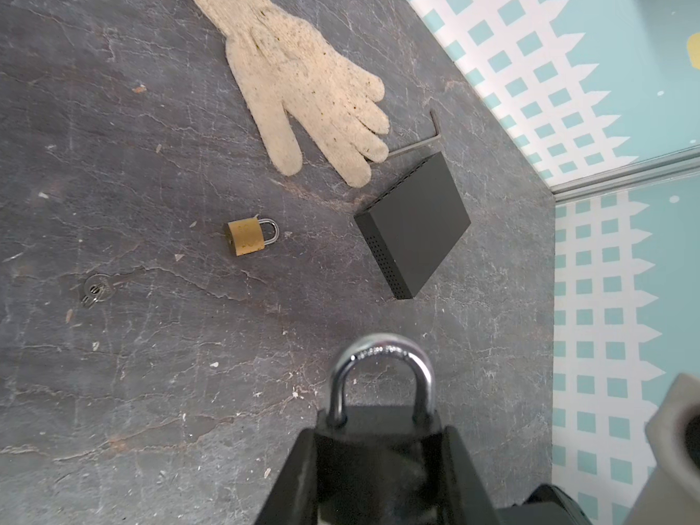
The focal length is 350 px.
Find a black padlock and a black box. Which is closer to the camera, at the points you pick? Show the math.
Black padlock: at (378, 445), depth ~ 7.9 cm
Black box: at (417, 221), depth ~ 39.3 cm
Compare the depths: 7.9 < 39.3
Closer: black padlock
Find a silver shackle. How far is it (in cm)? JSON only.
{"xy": [385, 345], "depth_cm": 8.2}
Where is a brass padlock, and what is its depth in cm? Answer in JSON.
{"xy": [246, 240], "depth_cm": 27.0}
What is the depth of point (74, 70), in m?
0.219
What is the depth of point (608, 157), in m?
0.710
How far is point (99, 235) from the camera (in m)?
0.217
